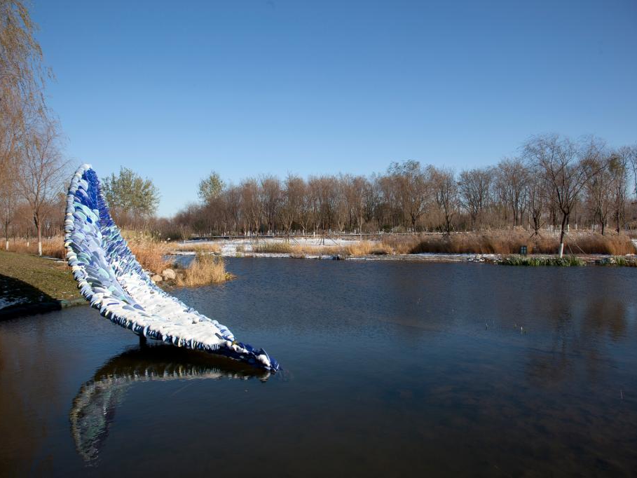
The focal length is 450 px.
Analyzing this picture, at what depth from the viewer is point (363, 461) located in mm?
4747

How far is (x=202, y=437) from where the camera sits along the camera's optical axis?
17.2ft

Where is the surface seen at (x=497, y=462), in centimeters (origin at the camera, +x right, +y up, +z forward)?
(186, -233, 472)

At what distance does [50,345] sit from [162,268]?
11676 millimetres

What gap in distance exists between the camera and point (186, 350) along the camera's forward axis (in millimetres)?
8481

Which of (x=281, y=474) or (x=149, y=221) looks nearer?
(x=281, y=474)

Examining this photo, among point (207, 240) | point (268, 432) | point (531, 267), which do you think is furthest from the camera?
point (207, 240)

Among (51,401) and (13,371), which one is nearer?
(51,401)

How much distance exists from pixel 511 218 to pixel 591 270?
44.4 m

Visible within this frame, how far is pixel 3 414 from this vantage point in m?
5.72

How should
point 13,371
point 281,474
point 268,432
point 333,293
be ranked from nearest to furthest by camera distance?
1. point 281,474
2. point 268,432
3. point 13,371
4. point 333,293

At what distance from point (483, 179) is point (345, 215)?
2034 cm

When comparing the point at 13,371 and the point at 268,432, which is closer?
the point at 268,432

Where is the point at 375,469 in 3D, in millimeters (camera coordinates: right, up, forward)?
(581, -2342, 4581)

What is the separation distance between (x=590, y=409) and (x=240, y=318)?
7.94 meters

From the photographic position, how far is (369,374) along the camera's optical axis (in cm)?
732

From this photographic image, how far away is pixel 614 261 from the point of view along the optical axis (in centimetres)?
2414

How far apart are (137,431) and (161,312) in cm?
370

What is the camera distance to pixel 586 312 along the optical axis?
481 inches

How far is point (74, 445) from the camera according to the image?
5.00m

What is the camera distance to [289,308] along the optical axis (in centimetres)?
1314

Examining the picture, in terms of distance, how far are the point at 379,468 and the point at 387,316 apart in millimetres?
7392

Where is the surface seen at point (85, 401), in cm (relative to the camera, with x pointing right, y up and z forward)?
(-323, -225, 619)
